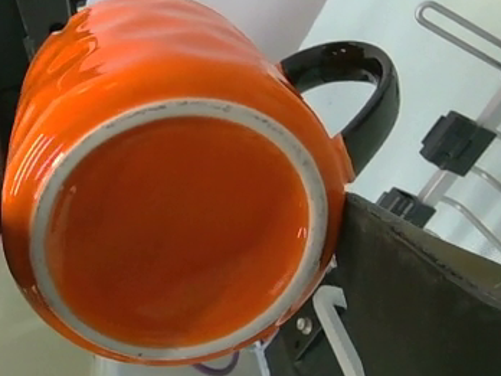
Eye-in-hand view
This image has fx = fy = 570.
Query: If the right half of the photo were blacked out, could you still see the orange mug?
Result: yes
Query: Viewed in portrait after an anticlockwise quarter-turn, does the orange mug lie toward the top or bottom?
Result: bottom
